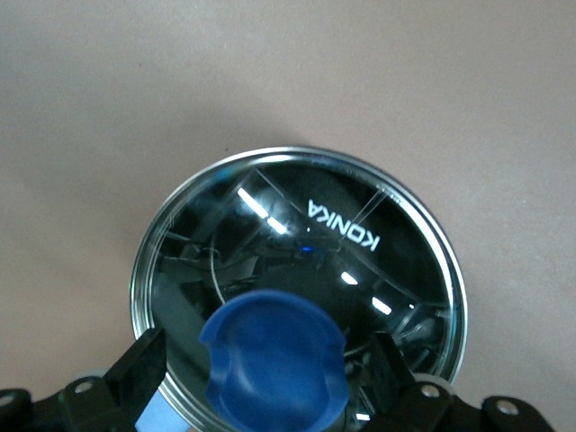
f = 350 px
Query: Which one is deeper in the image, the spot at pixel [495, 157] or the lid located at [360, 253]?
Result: the spot at pixel [495, 157]
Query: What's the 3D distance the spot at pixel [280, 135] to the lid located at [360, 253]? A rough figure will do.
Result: 11 cm
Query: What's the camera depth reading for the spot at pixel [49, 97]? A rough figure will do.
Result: 27 cm
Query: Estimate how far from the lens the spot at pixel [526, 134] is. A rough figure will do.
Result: 22 cm
